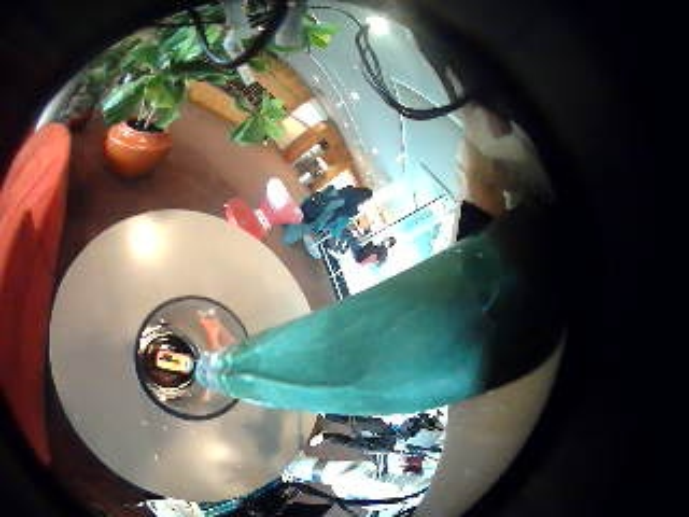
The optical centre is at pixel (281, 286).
What distance separates the spot at (278, 294) from the camera? Round it.
~66 cm.

What is the depth value of the spot at (311, 227)? Round it.
~241 cm.

What's farther from the viewpoint: the spot at (280, 425) or the spot at (229, 227)?
The spot at (229, 227).

